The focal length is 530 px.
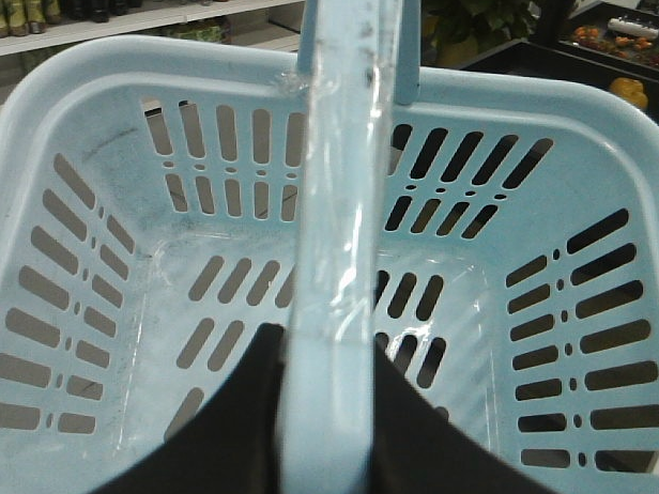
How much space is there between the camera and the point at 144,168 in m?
0.286

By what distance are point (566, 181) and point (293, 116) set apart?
0.453ft

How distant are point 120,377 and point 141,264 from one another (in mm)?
69

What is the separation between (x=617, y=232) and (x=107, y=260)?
0.832 ft

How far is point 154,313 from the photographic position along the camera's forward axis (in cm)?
32.0

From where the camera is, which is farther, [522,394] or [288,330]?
[522,394]

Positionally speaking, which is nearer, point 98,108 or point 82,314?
point 98,108

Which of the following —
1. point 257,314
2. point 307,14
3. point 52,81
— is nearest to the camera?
point 307,14

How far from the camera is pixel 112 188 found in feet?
0.901

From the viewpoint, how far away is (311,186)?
10.1 cm

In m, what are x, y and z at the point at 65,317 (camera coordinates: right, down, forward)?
(-0.123, 0.033, 0.247)

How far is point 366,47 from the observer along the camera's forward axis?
0.363 ft

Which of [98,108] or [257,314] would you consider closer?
[98,108]

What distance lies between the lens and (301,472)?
7.8 cm

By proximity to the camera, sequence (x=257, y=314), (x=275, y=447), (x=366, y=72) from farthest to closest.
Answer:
(x=257, y=314)
(x=366, y=72)
(x=275, y=447)

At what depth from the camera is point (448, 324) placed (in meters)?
0.338

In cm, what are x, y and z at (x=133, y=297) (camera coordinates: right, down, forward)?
(-11.7, 3.0, 31.5)

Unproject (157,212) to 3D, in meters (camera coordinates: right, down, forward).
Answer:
(-0.108, -0.022, 0.328)

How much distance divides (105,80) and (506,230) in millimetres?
231

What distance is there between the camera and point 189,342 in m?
0.315

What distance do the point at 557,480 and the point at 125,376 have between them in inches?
8.97

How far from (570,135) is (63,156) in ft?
0.730

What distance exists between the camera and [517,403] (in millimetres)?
300
